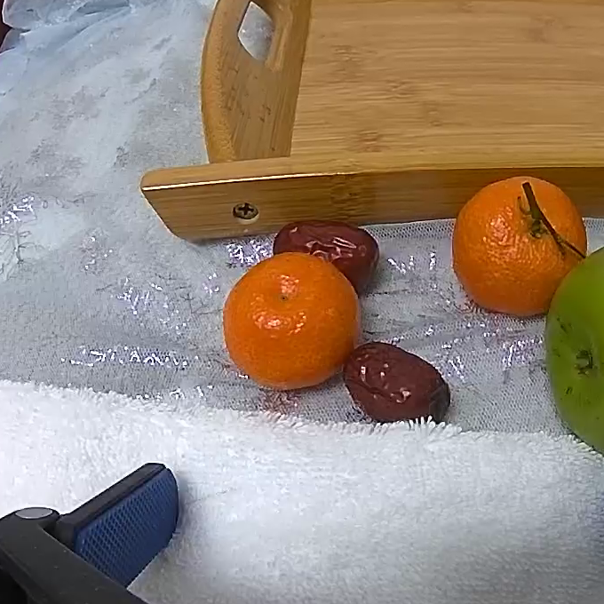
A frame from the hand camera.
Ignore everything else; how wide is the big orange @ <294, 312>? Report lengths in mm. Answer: About 36 millimetres
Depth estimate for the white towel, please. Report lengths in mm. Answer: About 138 millimetres
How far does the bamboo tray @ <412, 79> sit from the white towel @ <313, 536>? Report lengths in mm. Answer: About 207 millimetres
